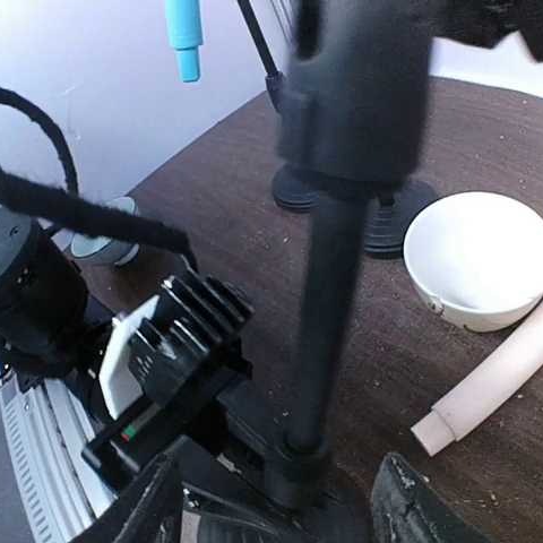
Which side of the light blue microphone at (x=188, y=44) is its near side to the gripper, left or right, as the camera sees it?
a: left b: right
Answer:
b
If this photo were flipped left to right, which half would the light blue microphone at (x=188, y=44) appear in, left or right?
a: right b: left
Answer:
a
